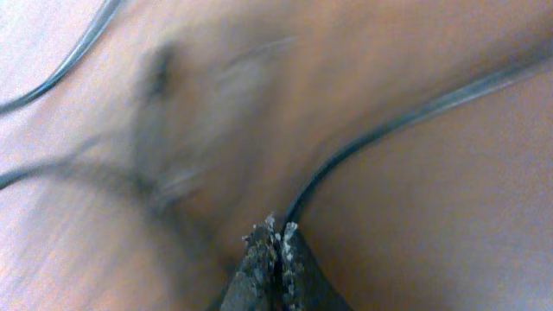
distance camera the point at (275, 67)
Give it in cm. 12.1
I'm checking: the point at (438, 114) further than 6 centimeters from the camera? Yes
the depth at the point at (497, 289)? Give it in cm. 7.9
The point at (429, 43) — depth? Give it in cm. 10.1
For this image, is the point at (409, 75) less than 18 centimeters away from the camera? Yes
